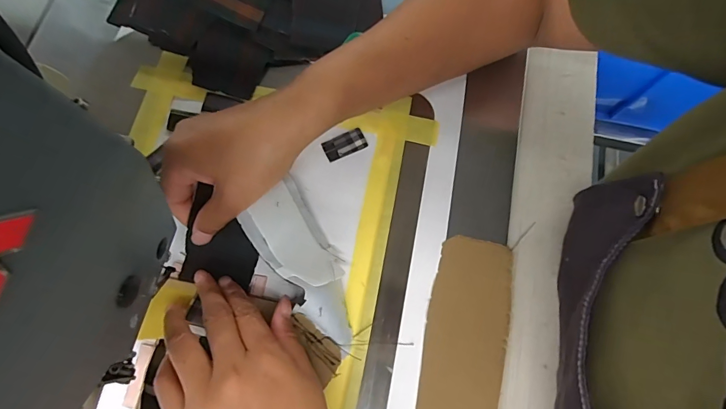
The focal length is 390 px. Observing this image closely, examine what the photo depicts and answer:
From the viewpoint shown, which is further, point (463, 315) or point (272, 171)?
point (463, 315)

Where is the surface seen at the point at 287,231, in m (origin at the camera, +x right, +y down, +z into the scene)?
(-0.055, 0.020, 0.288)

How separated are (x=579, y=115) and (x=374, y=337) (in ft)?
0.889

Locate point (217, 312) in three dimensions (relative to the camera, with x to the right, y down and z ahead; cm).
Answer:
(-9.6, 7.1, 25.9)

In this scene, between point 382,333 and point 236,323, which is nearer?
point 236,323

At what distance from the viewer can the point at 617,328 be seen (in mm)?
211

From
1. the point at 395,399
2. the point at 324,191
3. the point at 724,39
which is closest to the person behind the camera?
the point at 724,39

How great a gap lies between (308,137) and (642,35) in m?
0.217

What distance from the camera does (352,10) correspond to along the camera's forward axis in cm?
36.2

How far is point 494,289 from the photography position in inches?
11.91

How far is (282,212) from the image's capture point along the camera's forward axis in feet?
0.968

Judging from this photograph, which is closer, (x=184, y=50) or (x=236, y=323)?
(x=236, y=323)

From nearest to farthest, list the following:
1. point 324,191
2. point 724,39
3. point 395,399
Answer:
point 724,39, point 395,399, point 324,191

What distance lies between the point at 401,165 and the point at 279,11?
7.05 inches

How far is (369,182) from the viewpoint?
12.91 inches

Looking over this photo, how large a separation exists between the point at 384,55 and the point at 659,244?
19.6 cm

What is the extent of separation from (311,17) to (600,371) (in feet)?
1.138

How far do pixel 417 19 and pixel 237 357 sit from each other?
0.807 ft

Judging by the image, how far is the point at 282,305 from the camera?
27.6cm

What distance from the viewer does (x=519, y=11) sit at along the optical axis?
0.284 metres

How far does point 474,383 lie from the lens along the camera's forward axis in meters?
0.285

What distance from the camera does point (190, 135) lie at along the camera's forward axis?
0.256 meters

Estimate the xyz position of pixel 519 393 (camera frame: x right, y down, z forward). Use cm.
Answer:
(11.5, 13.8, 28.8)
